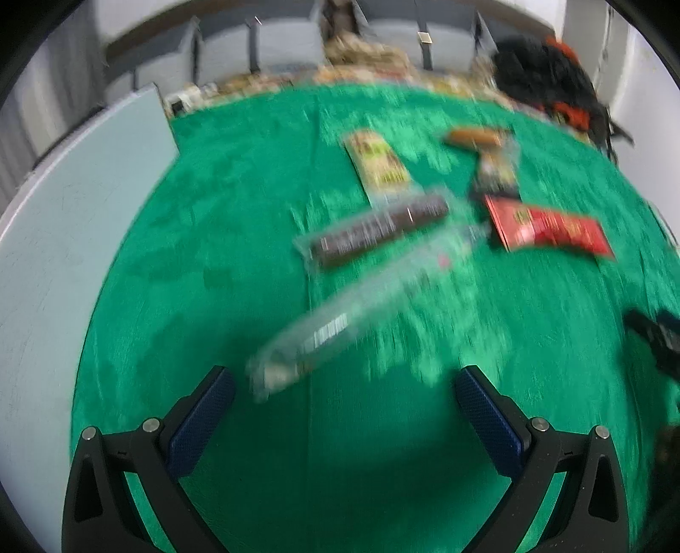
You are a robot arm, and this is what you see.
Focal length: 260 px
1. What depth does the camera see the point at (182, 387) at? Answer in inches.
Measured from the camera, the point at (182, 387) is 4.3 in away.
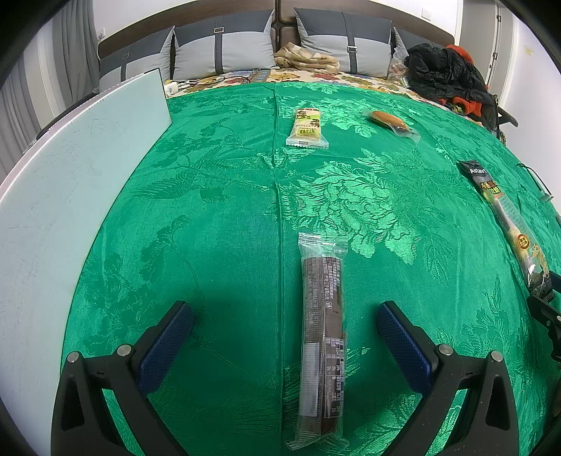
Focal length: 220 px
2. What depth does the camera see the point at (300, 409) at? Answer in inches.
Measured from the camera, the point at (300, 409) is 2.9 in away.
